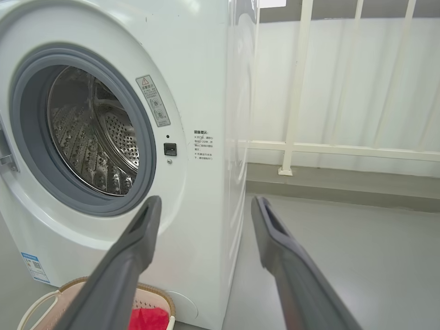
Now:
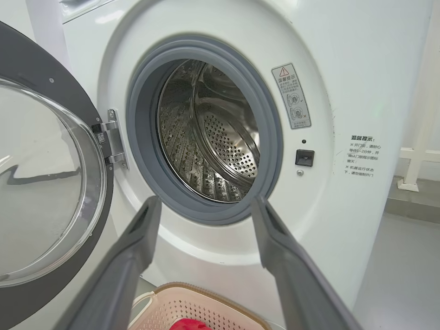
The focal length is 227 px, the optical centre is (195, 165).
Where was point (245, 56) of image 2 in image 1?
[115, 66]
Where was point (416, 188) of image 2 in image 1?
[290, 173]
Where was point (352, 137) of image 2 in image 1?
[194, 131]
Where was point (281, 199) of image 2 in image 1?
[162, 185]
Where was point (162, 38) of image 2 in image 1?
[40, 44]
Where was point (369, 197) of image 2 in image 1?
[212, 175]
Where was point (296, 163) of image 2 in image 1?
[165, 154]
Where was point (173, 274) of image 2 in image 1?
[79, 269]
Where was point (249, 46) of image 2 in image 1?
[116, 58]
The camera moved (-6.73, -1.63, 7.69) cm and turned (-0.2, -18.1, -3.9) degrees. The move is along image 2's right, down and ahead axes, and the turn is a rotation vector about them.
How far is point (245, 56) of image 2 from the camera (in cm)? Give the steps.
In image 1: (115, 66)
Lens distortion: small
Without the rotation = (115, 66) rotated by (0.2, 18.1, 3.9) degrees = (196, 68)
Disparity in x = 196 - 245 = -49 px
Pixels from centre = 196 - 195 = 1 px
Depth = (focal length × move right - pixels from centre × move ahead) / disparity = (227 × (-6.73) - 1 × 7.69) / (-49) = (-1527.71 - 7.69) / (-49) = -1535.4 / (-49) = 31.3 cm
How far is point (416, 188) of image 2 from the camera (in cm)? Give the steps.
In image 1: (290, 173)
Lens distortion: too large to triangulate
Estimated depth ≈ 85.5 cm
